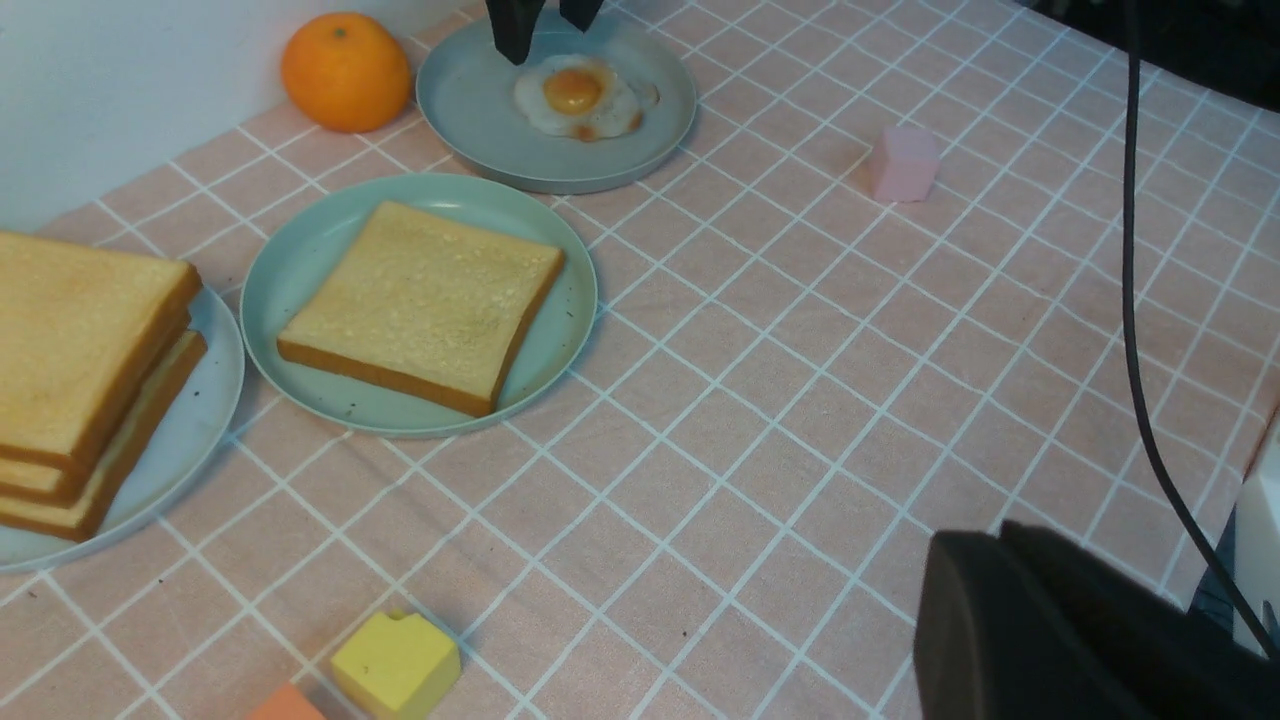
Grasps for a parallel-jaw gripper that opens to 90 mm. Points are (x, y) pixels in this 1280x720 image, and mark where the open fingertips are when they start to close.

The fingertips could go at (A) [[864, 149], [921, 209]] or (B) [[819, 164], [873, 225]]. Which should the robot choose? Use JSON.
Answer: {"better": "A", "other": "misses"}

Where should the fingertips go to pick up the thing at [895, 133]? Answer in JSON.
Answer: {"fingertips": [[853, 172], [939, 179]]}

